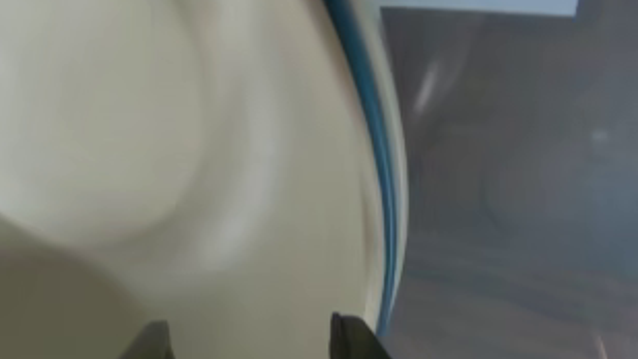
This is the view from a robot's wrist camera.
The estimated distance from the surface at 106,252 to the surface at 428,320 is 9.4 cm.
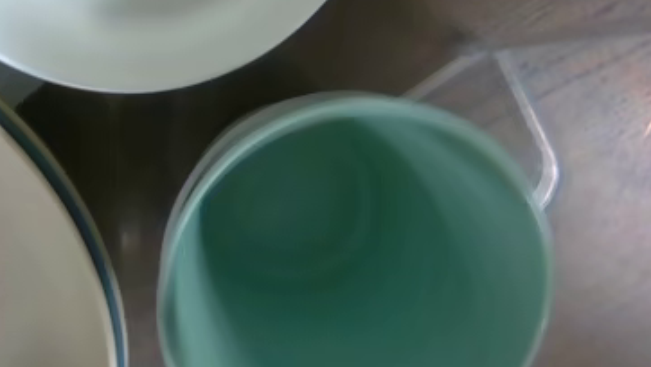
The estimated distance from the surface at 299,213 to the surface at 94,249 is 8.3 cm.
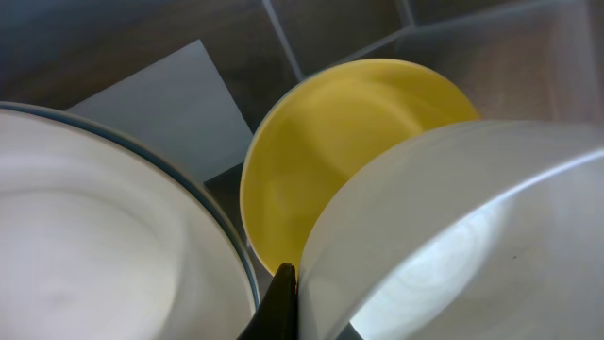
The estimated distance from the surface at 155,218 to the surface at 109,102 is 7.0 cm.
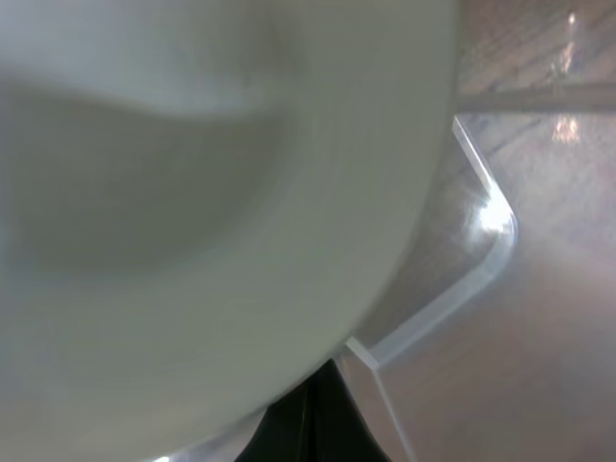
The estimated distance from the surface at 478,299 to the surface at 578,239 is 4.8 cm.
